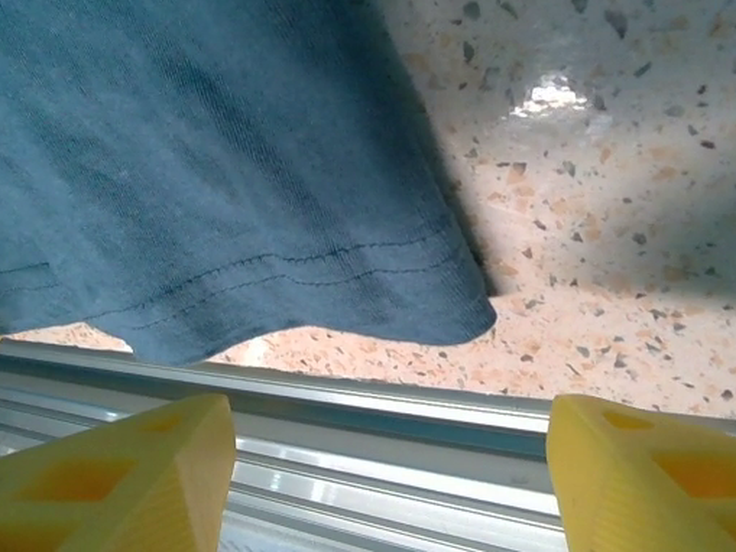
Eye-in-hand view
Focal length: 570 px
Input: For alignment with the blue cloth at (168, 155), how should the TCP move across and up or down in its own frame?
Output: The gripper should go 47mm to the left and 29mm up.
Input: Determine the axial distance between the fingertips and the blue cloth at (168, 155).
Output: Around 45mm to go.
